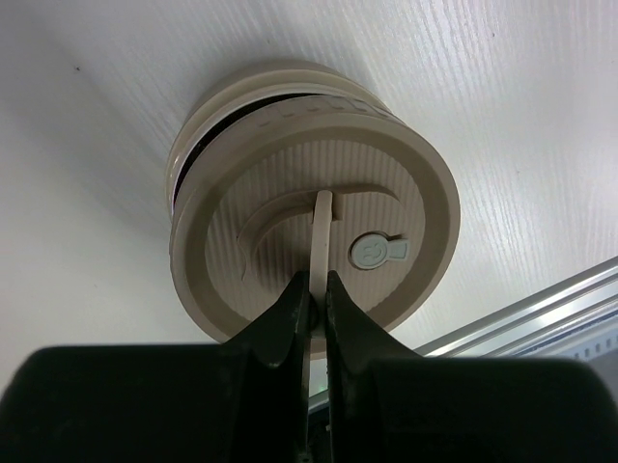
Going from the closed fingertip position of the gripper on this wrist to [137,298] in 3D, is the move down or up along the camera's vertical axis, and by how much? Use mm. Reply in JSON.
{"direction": "down", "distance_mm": 24}

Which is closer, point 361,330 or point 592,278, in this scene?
point 361,330

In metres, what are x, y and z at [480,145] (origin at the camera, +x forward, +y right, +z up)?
(0.226, 0.100, 0.052)

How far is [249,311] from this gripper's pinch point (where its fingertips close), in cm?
3.2

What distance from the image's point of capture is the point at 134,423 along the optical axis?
3.0cm

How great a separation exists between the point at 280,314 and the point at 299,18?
14.0cm

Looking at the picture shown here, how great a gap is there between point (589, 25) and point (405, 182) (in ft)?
0.505

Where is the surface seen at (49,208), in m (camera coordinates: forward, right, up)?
(0.200, -0.142, 0.013)

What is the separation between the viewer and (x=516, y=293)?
31.2 cm

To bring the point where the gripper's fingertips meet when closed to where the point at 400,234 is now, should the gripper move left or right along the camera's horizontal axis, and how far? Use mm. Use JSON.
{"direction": "right", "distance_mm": 33}

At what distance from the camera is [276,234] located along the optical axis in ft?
0.447

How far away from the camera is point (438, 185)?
142mm

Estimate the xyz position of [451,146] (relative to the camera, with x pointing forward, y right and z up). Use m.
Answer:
(0.222, 0.081, 0.051)

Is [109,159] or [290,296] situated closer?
[290,296]

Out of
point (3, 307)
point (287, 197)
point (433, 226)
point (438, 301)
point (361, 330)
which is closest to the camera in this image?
point (361, 330)

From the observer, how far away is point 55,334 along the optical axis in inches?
9.82

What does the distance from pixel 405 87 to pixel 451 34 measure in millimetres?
33

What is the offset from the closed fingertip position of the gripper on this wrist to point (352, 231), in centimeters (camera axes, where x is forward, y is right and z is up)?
(-0.6, 1.4, 2.0)

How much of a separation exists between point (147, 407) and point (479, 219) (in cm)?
26.2

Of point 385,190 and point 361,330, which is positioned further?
point 385,190

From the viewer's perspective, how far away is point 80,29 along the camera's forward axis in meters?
0.159

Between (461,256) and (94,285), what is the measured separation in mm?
249

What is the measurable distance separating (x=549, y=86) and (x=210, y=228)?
20.5cm

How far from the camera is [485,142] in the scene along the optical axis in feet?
0.739

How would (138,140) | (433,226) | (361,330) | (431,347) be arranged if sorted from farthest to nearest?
(431,347)
(138,140)
(433,226)
(361,330)

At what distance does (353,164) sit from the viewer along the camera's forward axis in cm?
13.2

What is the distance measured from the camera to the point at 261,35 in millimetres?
172
